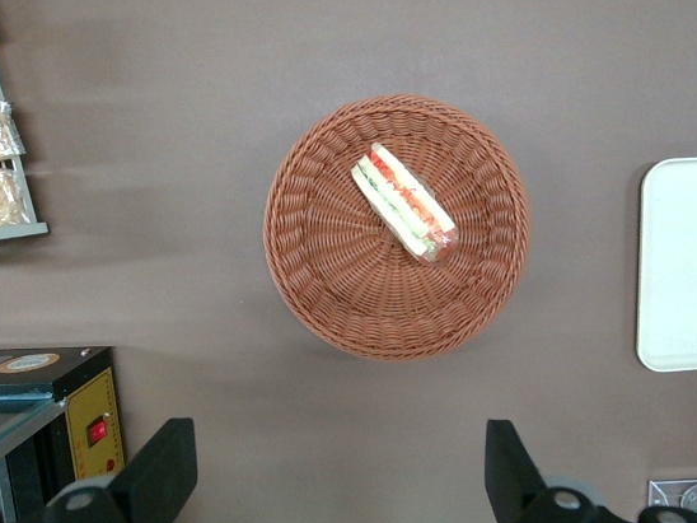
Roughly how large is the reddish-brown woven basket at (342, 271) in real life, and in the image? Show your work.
Real size ≈ 29.3 cm
Edges: (396, 96), (396, 359)
Apparent size = 359 - 96 = 263 px
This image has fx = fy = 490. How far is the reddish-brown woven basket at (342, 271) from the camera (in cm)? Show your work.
Depth = focal length · real size / apparent size = 490 · 29.3 / 263 = 54.6 cm
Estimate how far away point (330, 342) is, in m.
0.56
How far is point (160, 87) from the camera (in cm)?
56.9
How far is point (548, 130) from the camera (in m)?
0.58
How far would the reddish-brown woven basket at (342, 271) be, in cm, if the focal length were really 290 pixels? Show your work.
Depth = focal length · real size / apparent size = 290 · 29.3 / 263 = 32.3 cm
